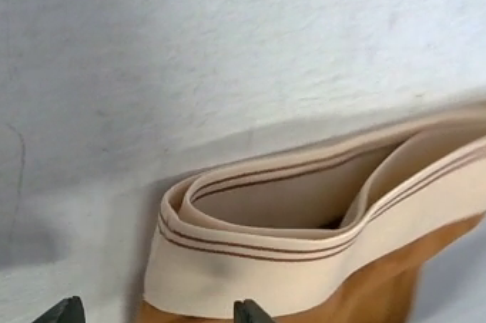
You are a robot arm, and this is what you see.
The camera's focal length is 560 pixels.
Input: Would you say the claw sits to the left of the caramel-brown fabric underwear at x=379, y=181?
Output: yes
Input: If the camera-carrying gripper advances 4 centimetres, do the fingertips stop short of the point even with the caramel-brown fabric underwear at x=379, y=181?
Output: yes
